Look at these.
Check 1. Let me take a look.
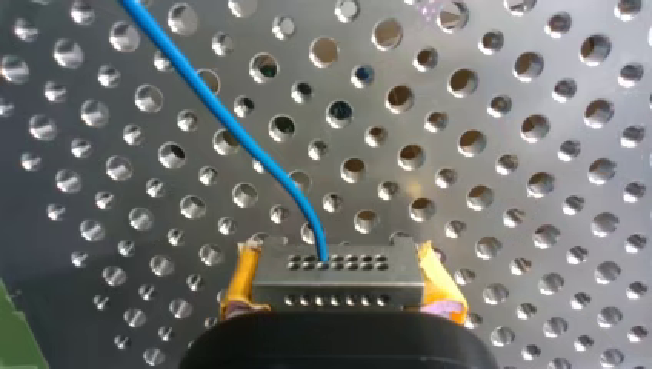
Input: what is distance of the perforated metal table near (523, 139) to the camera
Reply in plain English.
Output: 15.3 centimeters.
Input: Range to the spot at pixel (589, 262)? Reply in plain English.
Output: That's 16.9 centimeters.
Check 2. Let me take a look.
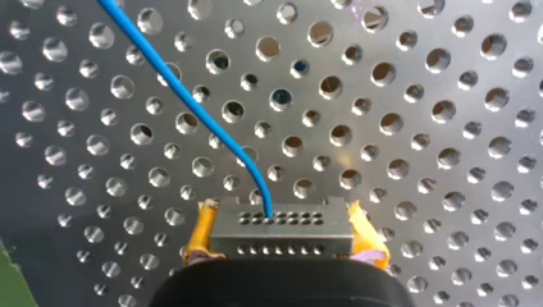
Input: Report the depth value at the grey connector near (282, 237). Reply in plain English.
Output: 11.0 centimeters from the camera.
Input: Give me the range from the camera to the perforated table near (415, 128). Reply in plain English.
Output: The perforated table near (415, 128) sits about 15.5 centimeters away.
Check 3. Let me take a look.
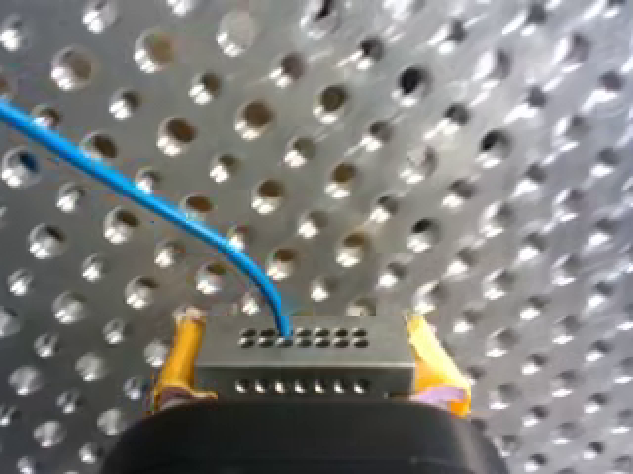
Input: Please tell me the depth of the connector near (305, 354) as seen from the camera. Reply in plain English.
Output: Approximately 11.2 centimeters.
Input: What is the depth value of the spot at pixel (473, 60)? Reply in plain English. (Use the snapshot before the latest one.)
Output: Estimated at 14.5 centimeters.
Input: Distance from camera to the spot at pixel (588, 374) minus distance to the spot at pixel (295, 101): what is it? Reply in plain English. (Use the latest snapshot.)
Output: The gap is 4.2 centimeters.
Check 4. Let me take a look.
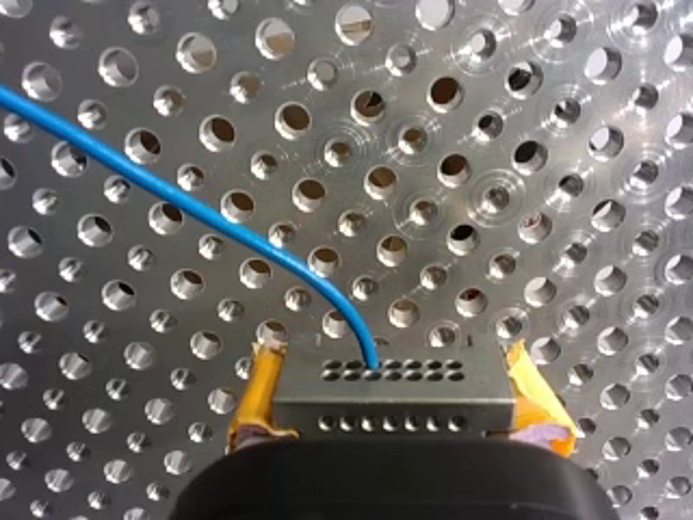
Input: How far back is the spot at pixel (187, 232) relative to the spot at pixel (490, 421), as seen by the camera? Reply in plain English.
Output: It's 7.6 centimeters deeper.
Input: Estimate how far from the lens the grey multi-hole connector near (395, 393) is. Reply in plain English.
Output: Looks like 11.0 centimeters.
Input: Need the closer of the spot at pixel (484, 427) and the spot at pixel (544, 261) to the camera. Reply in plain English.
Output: Going with the spot at pixel (484, 427).
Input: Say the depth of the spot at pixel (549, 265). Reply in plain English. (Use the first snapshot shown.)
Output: About 17.0 centimeters.
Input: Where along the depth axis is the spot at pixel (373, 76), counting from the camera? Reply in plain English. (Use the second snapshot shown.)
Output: About 15.5 centimeters from the camera.
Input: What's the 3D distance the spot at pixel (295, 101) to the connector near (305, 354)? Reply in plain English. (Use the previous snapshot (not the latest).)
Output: approx 6.8 centimeters
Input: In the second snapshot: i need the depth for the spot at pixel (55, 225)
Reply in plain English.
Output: Roughly 18.0 centimeters.
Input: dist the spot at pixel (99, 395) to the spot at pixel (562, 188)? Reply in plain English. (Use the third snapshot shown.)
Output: Around 14.7 centimeters.
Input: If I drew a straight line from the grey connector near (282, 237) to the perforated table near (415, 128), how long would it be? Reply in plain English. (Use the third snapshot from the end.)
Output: About 7.9 centimeters.
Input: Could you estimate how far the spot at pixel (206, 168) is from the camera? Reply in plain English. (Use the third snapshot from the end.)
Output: That's 17.0 centimeters.
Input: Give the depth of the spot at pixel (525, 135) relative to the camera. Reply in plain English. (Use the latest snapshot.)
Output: The depth is 17.2 centimeters.
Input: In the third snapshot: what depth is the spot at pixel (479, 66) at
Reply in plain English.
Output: 15.3 centimeters from the camera.
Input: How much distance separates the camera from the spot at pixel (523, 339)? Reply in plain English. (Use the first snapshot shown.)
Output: 18.3 centimeters or so.
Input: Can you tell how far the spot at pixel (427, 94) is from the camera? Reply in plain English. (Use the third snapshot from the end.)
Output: Its depth is about 15.0 centimeters.
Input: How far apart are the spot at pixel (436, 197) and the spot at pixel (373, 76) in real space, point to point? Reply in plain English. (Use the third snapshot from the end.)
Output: Looks like 5.9 centimeters.
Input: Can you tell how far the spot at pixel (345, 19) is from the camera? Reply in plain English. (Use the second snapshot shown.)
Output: It's about 14.1 centimeters away.
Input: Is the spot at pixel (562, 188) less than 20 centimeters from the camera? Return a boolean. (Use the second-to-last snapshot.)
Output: true
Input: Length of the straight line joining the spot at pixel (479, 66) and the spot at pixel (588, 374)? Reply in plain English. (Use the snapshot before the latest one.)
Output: Around 10.6 centimeters, point to point.
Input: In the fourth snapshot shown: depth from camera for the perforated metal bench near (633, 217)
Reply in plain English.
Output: The camera is 17.9 centimeters from the perforated metal bench near (633, 217).
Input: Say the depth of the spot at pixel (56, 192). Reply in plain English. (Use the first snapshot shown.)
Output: 16.9 centimeters from the camera.
